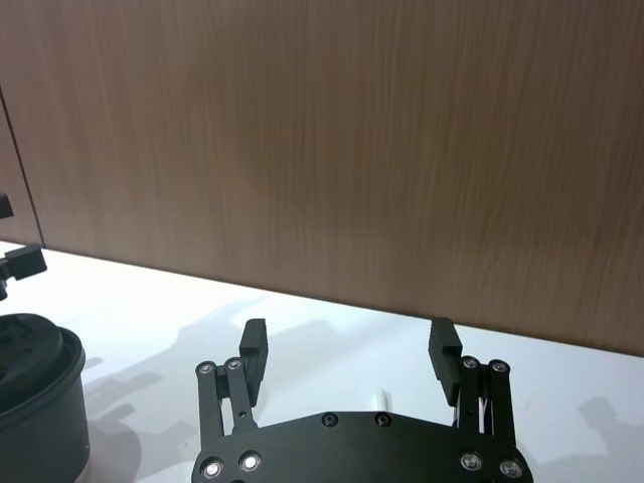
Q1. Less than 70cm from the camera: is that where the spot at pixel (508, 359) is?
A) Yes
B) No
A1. A) Yes

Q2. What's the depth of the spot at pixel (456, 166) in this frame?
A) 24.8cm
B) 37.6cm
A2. B) 37.6cm

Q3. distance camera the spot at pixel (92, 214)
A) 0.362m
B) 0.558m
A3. B) 0.558m

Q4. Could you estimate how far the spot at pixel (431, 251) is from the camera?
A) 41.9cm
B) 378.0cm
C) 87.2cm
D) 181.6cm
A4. A) 41.9cm

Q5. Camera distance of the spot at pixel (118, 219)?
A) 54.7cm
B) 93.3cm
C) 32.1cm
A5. A) 54.7cm

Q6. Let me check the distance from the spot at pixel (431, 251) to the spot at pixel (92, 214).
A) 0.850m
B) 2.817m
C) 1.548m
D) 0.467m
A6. D) 0.467m

